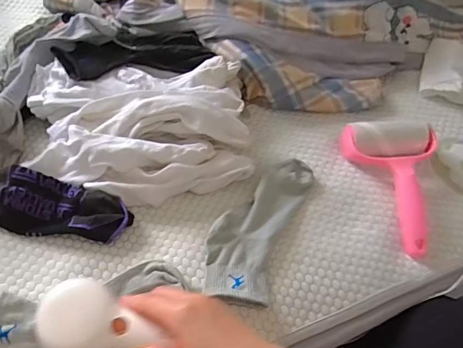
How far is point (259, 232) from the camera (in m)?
0.494
